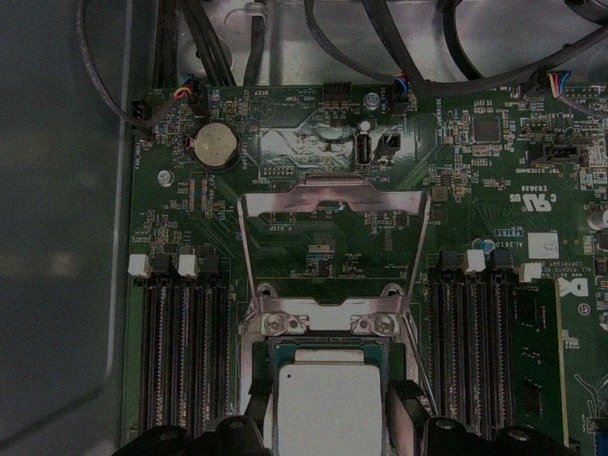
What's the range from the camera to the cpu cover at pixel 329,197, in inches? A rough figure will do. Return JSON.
{"estimate_in": 6}

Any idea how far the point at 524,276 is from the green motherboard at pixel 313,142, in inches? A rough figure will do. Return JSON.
{"estimate_in": 4}

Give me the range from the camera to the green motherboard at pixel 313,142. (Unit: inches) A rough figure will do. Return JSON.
{"estimate_in": 7}

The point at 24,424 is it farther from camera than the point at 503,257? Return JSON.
{"estimate": false}

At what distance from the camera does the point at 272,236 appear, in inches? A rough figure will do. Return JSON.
{"estimate_in": 7}

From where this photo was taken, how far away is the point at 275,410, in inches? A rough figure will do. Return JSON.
{"estimate_in": 6}

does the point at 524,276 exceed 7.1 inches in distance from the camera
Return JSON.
{"estimate": false}

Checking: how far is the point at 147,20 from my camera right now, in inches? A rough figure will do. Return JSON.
{"estimate_in": 7}

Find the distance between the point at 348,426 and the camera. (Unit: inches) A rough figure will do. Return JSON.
{"estimate_in": 6}

